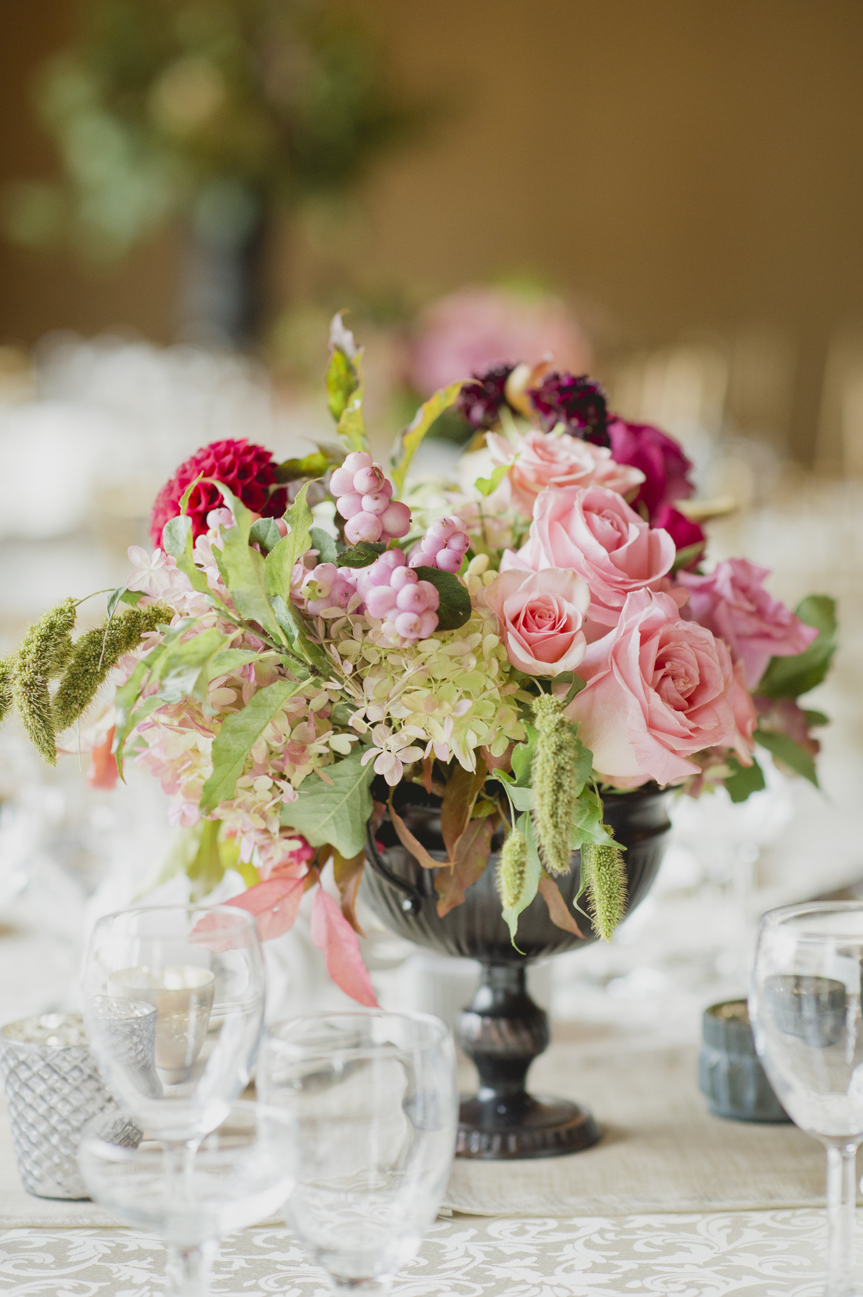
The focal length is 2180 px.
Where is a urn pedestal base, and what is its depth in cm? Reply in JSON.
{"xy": [505, 1075], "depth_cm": 118.9}
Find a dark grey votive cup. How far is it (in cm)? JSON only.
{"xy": [735, 1067], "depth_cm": 120.5}
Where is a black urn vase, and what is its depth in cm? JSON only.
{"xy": [504, 965], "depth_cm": 118.0}
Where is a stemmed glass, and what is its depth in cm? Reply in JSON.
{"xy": [174, 1012], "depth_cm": 96.1}
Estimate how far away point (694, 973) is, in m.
1.441
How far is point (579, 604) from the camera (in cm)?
105.2
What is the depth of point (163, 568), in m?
1.044
